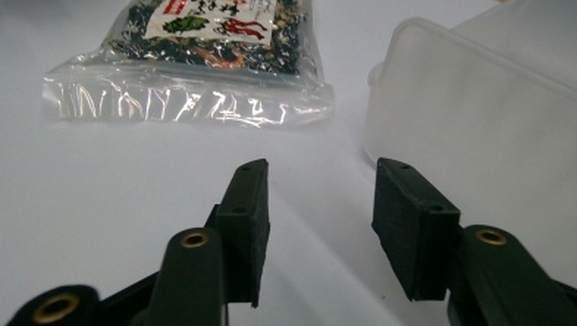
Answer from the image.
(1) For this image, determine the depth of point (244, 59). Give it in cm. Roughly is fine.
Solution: 24 centimeters
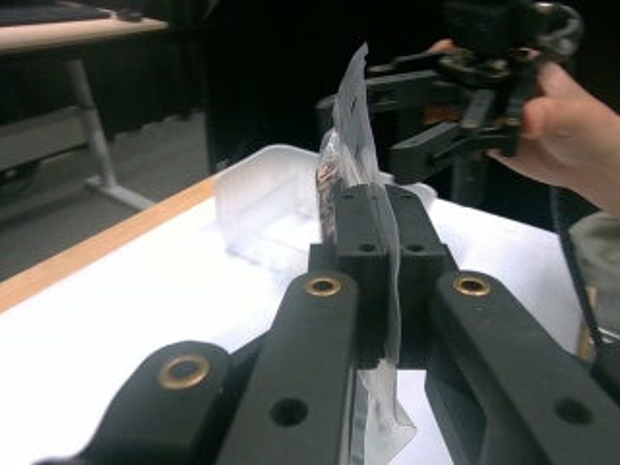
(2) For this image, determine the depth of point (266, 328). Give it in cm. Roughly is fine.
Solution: 42 centimeters
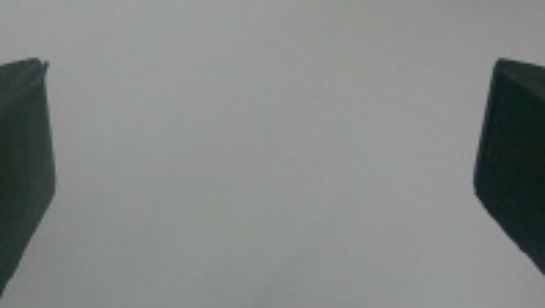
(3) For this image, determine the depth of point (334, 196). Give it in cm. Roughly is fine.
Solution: 23 centimeters
